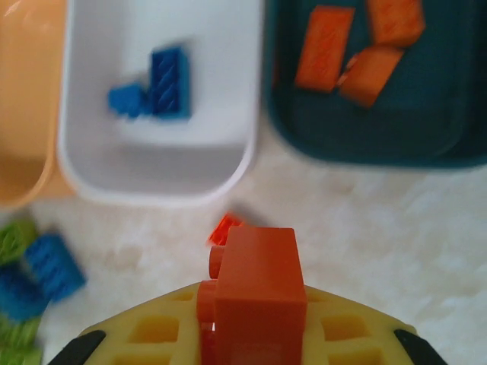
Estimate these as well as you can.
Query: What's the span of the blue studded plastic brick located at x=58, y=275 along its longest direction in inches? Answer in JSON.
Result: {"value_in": 2.6}
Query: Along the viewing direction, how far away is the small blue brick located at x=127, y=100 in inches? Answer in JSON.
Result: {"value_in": 10.5}
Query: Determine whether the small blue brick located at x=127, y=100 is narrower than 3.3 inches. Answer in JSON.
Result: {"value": true}
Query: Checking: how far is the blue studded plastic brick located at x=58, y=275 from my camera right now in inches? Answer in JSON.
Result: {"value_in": 11.3}
